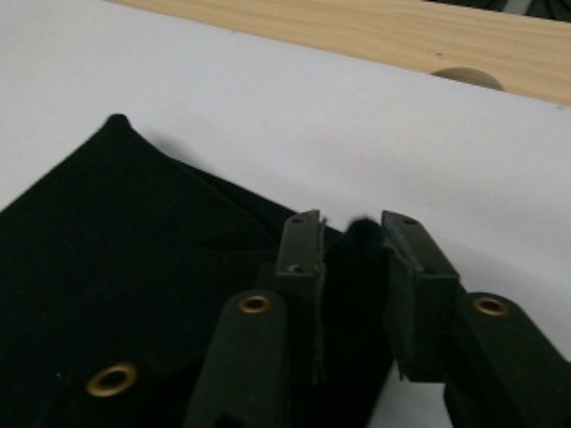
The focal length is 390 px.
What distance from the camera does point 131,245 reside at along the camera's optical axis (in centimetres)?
17.5

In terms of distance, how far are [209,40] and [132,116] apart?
0.247 ft

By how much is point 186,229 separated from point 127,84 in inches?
5.34

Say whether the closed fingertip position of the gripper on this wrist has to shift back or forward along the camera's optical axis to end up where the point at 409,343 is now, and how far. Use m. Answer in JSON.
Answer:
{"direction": "back", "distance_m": 0.034}

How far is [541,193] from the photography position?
0.15 metres

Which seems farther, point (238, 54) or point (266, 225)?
point (238, 54)

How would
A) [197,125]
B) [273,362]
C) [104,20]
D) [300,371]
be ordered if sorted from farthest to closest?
[104,20], [197,125], [300,371], [273,362]

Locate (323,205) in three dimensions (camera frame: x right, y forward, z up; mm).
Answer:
(17, 173, 4)

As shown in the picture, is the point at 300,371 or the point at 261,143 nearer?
the point at 300,371

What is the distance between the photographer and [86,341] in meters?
0.14

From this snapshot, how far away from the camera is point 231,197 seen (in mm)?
177

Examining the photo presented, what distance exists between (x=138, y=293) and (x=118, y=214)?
46mm

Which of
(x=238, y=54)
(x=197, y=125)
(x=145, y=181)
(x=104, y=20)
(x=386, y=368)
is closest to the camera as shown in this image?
(x=386, y=368)

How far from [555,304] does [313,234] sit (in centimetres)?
9.9

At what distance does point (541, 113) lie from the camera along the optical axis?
0.17m

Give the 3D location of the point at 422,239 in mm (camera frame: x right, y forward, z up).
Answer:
(32, 88, -6)

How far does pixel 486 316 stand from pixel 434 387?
0.242 feet

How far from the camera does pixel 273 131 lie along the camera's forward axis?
204 mm

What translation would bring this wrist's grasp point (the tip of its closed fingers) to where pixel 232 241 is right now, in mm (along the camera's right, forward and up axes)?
(-38, 49, -5)

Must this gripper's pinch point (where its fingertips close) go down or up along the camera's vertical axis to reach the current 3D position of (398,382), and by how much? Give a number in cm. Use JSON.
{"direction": "down", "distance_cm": 4.7}

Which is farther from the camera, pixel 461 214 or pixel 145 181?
pixel 145 181

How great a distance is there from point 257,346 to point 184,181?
13.4 cm

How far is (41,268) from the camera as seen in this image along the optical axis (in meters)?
0.18

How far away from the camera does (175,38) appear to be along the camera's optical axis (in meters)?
0.27

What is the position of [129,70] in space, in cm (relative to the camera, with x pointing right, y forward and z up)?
(-10.3, 26.3, 9.5)

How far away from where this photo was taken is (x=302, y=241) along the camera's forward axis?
0.302 ft

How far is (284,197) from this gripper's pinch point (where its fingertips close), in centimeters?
7.3
